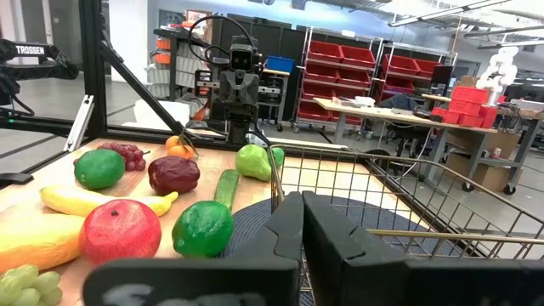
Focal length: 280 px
If a lamp at the camera lit two equally pale objects, which would get less light, the red apple or the fruit at column 174, row 172? Answer: the fruit
If the image were flipped top to bottom before planning, on which side, right or left, would the lime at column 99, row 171 appear? Answer: left
Reading the photo left to right like a line of English text, do you come to the red apple before or after the photo's centre? Answer: before
